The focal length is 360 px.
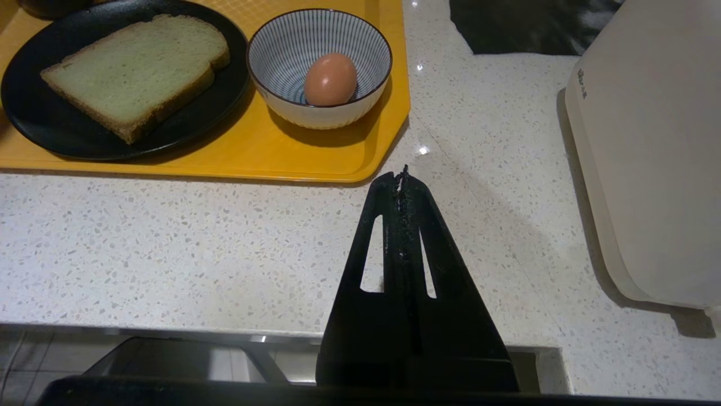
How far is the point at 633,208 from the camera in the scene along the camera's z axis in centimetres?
23.9

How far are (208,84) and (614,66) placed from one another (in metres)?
0.33

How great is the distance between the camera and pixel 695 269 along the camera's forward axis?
0.20m

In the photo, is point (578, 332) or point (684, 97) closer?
point (684, 97)

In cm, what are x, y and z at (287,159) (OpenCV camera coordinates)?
(-6.4, -4.0, 30.9)

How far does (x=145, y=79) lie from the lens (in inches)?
12.05

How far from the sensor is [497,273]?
276 mm

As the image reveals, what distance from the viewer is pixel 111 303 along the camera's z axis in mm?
246

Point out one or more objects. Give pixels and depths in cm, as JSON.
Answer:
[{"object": "cream appliance", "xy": [654, 168], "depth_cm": 22.5}, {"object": "pale green bread", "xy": [138, 71], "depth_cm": 31.0}, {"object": "pale egg", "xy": [330, 79], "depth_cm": 29.4}]

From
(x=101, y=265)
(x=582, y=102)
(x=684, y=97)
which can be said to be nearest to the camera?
(x=684, y=97)

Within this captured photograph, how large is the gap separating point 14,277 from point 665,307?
475 mm

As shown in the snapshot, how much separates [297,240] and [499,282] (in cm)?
15.6

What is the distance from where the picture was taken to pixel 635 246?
0.23m

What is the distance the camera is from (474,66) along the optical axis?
384 millimetres

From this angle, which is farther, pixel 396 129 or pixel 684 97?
pixel 396 129

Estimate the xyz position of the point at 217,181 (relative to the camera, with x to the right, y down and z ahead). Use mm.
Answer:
(-118, -20, 294)

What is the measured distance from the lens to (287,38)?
0.32 meters

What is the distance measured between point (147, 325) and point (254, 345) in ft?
0.24
